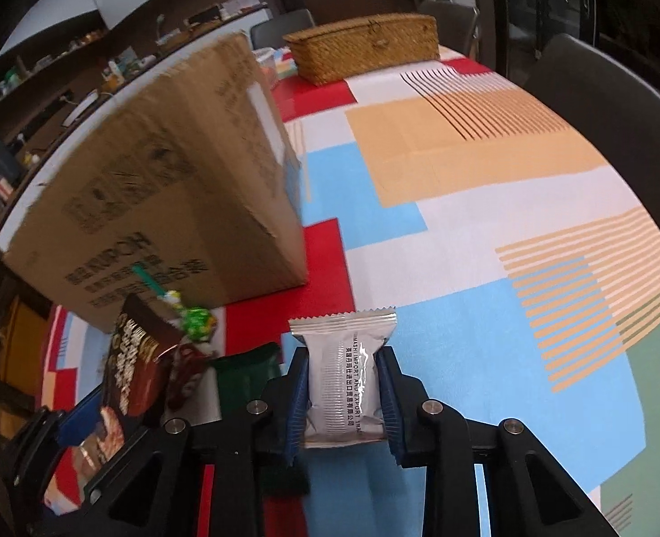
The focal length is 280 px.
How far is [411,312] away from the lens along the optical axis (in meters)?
0.157

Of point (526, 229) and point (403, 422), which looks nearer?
point (403, 422)

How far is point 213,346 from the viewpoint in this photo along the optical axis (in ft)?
0.594

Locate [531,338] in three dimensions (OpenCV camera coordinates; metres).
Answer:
(0.116, 0.039, 0.126)

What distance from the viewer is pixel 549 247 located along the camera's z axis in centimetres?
15.0

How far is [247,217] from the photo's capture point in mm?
124

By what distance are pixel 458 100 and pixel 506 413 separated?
0.337 m

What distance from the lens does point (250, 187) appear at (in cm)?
11.9

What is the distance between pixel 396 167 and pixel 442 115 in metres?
0.114

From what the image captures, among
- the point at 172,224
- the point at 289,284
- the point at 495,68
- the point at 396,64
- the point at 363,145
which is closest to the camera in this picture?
the point at 172,224

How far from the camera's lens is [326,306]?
0.174 meters

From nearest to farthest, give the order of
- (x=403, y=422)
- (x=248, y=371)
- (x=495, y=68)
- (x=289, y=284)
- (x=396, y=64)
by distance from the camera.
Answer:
1. (x=403, y=422)
2. (x=248, y=371)
3. (x=289, y=284)
4. (x=396, y=64)
5. (x=495, y=68)

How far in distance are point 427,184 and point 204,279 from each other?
7.12 inches

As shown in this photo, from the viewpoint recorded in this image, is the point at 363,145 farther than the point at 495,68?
No

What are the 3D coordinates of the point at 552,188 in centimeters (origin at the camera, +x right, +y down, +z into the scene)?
(18.9, -7.2, 17.3)

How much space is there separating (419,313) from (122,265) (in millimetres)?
184

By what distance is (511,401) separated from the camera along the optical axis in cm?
11.2

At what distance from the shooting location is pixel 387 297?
16.6 cm

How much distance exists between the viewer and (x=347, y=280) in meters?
0.180

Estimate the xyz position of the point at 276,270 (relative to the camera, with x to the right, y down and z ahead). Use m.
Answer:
(-0.032, 0.001, 0.164)

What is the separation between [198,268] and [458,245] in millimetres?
165

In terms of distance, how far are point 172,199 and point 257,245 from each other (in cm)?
5.2

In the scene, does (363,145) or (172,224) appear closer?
(172,224)
